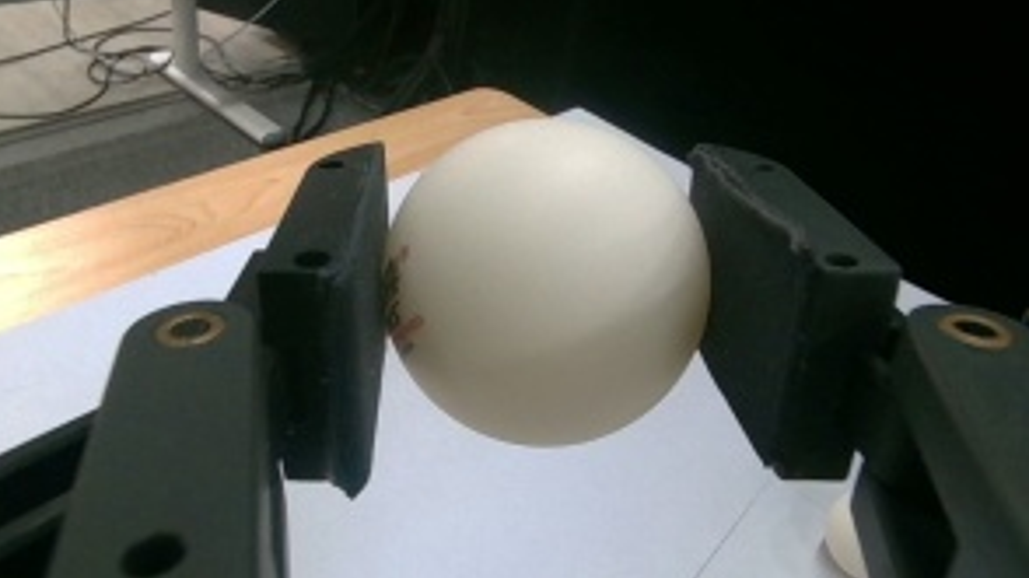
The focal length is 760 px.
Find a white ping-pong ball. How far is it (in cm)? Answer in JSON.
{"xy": [547, 274], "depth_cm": 9.5}
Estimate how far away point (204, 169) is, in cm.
173.7
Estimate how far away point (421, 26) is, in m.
1.829
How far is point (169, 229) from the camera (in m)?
0.474
